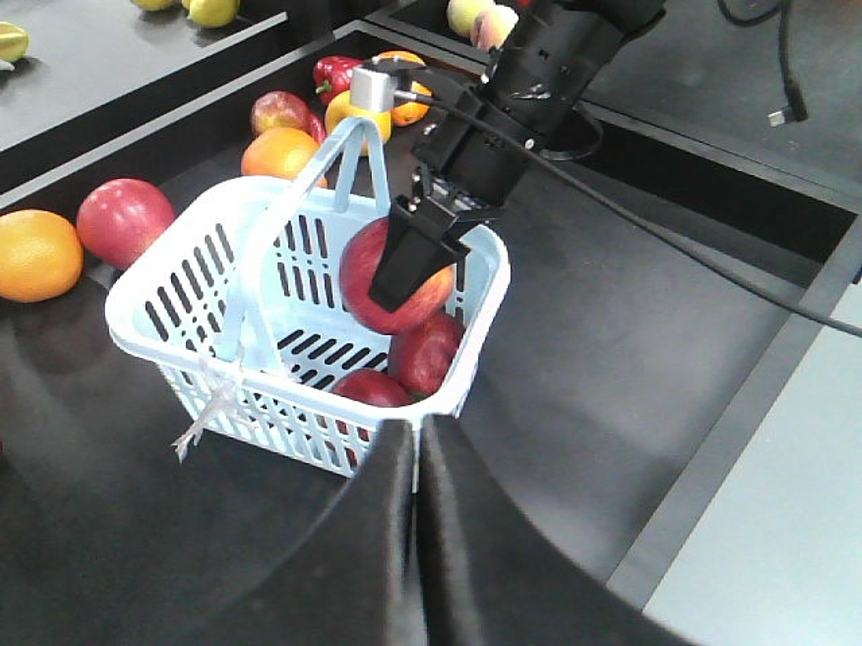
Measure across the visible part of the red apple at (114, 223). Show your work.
Physical span ≈ 9.2 cm
Edges: (89, 250), (153, 185)
Span in pixels = √((153 − 89)² + (250 − 185)²) = 91 px
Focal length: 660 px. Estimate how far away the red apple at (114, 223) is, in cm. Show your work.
Depth = focal length × physical span ÷ span in pixels = 660 × 9.2 ÷ 91 = 66.7 cm
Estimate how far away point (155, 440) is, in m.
0.576
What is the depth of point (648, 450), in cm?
54.8
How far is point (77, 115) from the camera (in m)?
0.820
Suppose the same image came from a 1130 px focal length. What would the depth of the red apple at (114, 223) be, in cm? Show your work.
Depth = focal length × physical span ÷ span in pixels = 1130 × 9.2 ÷ 91 = 114.2 cm
